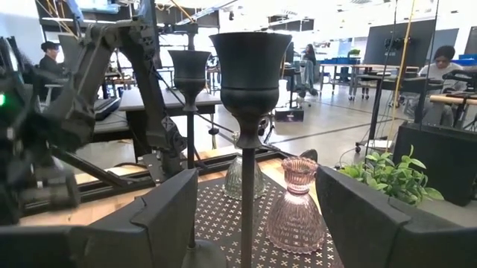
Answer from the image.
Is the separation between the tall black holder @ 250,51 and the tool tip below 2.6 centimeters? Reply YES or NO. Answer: NO
